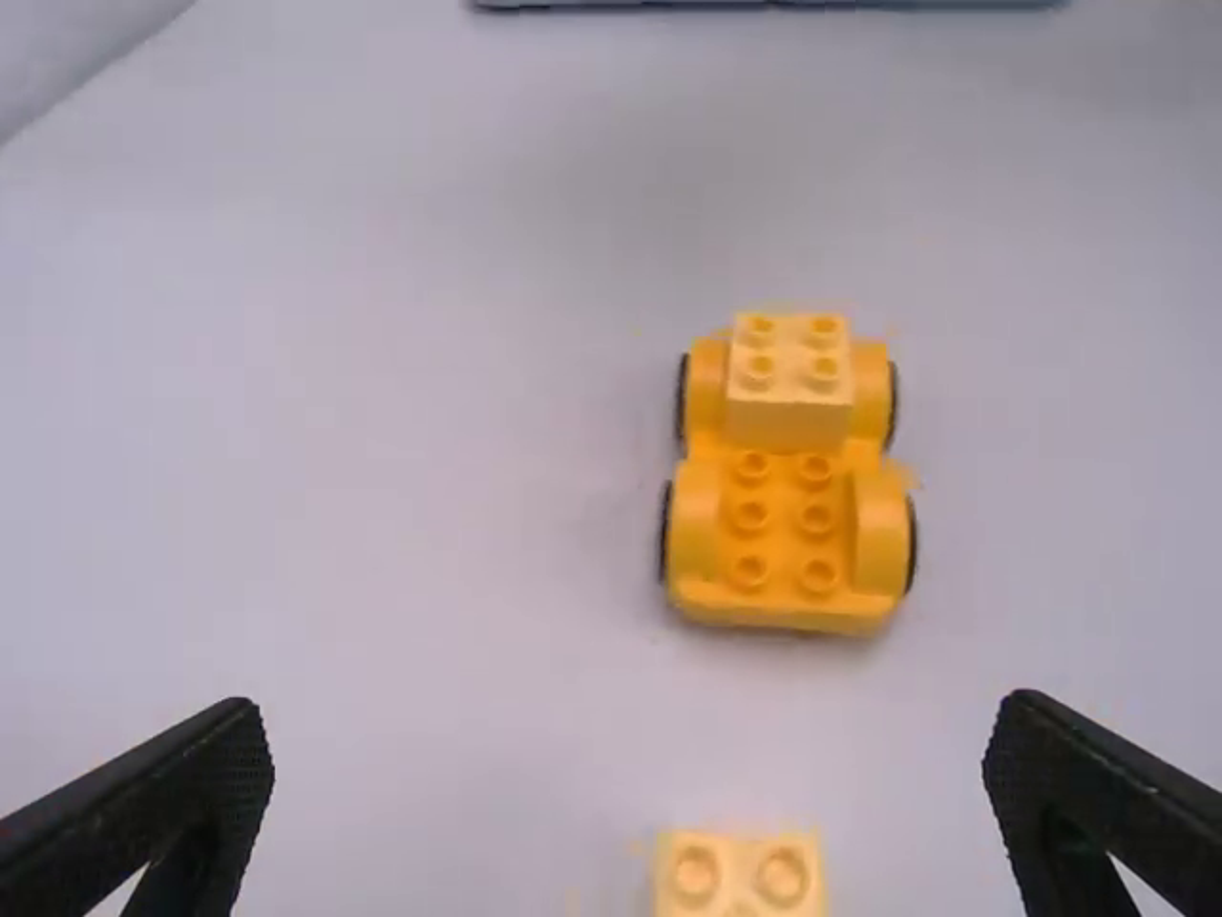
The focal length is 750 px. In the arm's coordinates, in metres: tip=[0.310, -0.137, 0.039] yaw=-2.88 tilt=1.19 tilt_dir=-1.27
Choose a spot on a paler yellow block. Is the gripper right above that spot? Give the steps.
Paler yellow block: pixel (789, 392)
Going straight down, the gripper lands at: (669, 864)
Gap right in the picture ≈ 0.036 m
Gap up in the picture ≈ 0.101 m
Picture right, in the arm's axes = (cos(yaw), sin(yaw)) = (cos(-2.88), sin(-2.88)) = (-0.966, -0.259)
Picture up, in the arm's axes = (-sin(yaw), cos(yaw)) = (0.259, -0.966)
Move = gap right × picture right + gap up × picture up = 0.036 × (-0.966, -0.259) + 0.101 × (0.259, -0.966) = (-0.009, -0.107) m
Goal = tip + move = (0.310, -0.137) + (-0.009, -0.107) = (0.301, -0.244) m
Distance to move = √((-0.009)² + (-0.107)²) = 0.107 m
Lined up (within 0.02 m)? 0.107 ≥ 0.02, so no
